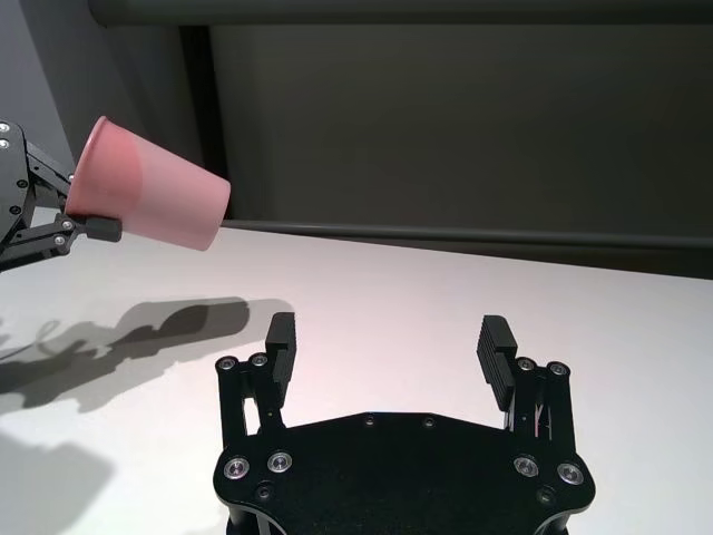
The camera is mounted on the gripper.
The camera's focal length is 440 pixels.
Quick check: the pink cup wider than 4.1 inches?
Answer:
No.
